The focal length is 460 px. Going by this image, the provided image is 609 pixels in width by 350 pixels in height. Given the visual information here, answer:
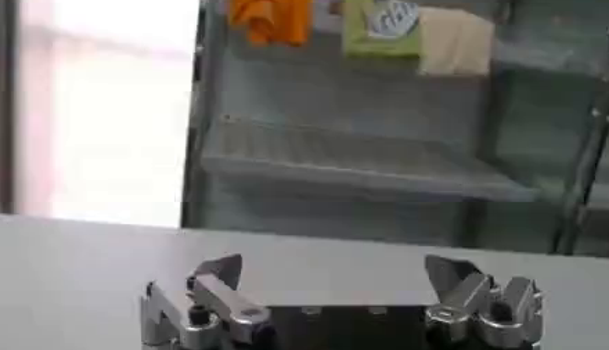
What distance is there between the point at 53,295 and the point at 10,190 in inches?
61.87

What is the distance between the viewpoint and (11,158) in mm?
1669

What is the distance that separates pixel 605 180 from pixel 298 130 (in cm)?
107.8

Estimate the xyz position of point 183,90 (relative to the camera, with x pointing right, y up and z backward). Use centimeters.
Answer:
(-44.1, 30.8, -165.5)

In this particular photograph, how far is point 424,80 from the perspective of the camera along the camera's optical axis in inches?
60.19

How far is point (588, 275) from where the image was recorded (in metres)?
0.617

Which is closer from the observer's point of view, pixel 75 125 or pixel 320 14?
pixel 320 14

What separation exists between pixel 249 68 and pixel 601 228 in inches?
59.12

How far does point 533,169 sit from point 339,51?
0.740 metres

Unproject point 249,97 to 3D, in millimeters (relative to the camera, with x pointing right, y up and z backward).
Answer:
(-178, 253, -1480)

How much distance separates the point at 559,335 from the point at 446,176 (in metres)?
0.805

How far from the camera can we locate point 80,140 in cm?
168.6

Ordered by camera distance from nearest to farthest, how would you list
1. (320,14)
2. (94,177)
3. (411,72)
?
1. (320,14)
2. (411,72)
3. (94,177)

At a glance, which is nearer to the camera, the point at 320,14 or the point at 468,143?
the point at 320,14

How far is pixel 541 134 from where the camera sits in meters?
1.613

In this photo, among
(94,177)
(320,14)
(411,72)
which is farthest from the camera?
(94,177)

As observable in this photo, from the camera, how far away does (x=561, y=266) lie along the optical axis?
633 millimetres

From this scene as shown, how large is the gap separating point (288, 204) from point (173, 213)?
0.501 metres

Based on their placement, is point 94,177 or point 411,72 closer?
point 411,72

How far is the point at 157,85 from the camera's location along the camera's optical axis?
164.4cm

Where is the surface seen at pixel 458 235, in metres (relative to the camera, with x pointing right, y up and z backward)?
(0.566, -0.222, -1.680)

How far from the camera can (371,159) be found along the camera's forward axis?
50.68 inches

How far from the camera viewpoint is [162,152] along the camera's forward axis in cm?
171.8
